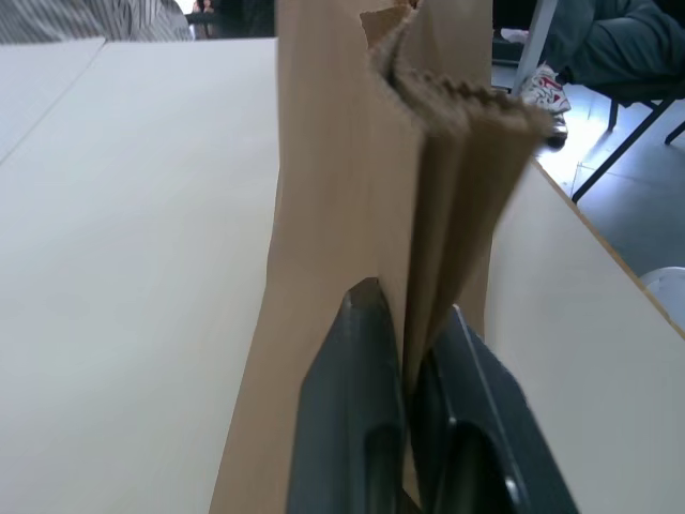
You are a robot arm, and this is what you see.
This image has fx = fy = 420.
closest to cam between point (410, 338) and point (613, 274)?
Point (410, 338), by the look of it.

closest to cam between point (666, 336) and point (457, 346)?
Point (457, 346), by the look of it.

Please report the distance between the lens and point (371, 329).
Roughly 6.7 centimetres.

